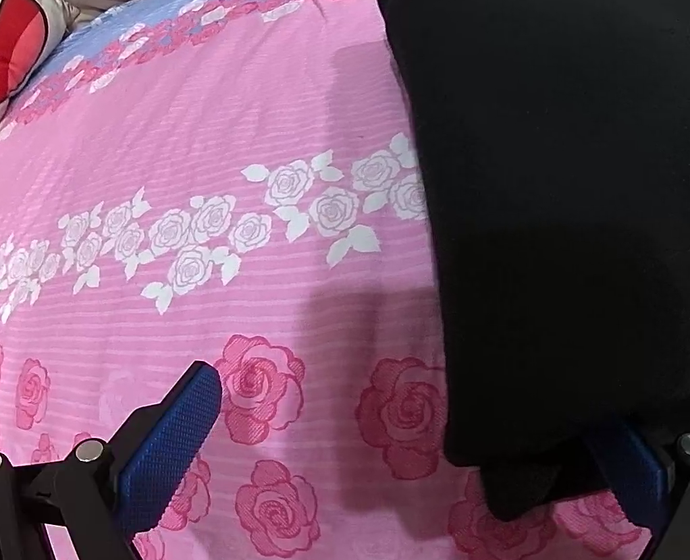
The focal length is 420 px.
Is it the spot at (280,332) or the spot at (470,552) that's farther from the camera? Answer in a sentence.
The spot at (280,332) is further away.
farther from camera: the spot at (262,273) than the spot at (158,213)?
no
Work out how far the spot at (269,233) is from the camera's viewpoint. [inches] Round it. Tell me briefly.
Looks like 7 inches.
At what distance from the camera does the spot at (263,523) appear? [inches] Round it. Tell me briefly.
Maybe 5 inches.
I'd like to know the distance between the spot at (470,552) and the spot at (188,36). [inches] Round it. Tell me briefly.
Best guess: 16 inches.
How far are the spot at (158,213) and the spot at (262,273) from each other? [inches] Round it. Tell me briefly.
Best guess: 3 inches.
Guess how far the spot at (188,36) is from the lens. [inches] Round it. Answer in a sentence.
That's 12 inches.
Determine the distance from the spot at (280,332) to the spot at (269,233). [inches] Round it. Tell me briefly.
Somewhere around 2 inches.
